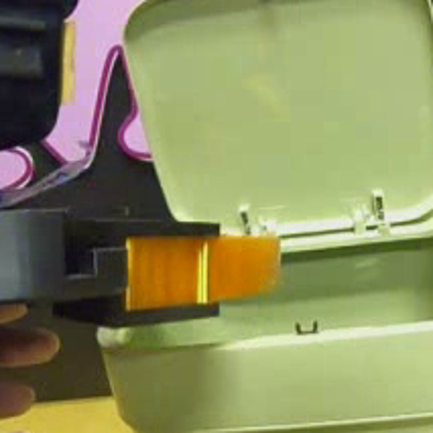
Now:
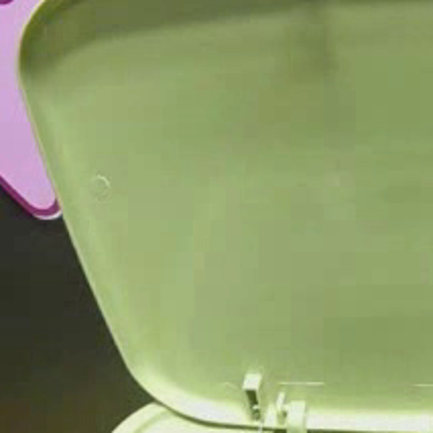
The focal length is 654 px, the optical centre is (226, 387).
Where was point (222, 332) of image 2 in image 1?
[227, 182]
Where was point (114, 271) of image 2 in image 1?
[167, 151]
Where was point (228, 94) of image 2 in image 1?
[230, 53]
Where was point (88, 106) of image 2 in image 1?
[159, 61]
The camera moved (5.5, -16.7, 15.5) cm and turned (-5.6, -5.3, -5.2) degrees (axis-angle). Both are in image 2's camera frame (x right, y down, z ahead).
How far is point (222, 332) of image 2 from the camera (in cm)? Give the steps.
Same point in image 1: (227, 182)
Lens distortion: too large to triangulate
Estimated depth: about 23.6 cm
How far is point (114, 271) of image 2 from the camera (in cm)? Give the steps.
Same point in image 1: (167, 151)
Lens distortion: too large to triangulate
Estimated depth: about 22.7 cm
